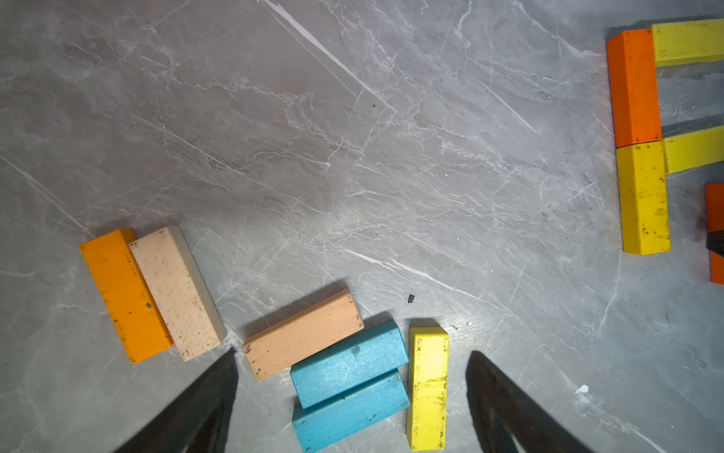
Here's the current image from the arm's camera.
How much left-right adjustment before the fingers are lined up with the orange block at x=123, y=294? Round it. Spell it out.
Sixteen centimetres left.
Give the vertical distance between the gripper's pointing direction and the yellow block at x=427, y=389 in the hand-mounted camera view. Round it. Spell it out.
Twelve centimetres down.
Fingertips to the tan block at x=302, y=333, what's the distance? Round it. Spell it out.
Eleven centimetres.
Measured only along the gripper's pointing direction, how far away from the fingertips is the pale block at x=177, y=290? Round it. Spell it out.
Eight centimetres.
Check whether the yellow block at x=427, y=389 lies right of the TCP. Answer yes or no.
Yes.
